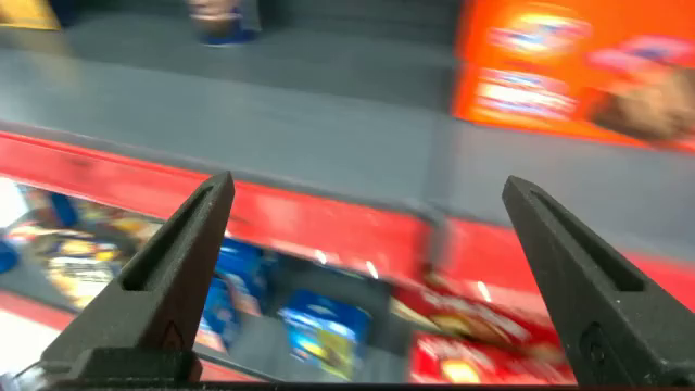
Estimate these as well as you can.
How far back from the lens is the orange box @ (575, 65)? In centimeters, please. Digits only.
20.4
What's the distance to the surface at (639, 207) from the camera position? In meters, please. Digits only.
0.187
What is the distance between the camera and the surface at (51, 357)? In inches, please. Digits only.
2.4
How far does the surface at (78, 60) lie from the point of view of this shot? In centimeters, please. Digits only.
34.5
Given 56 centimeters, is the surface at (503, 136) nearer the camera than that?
Yes.
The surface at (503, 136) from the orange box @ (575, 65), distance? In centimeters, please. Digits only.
5.7
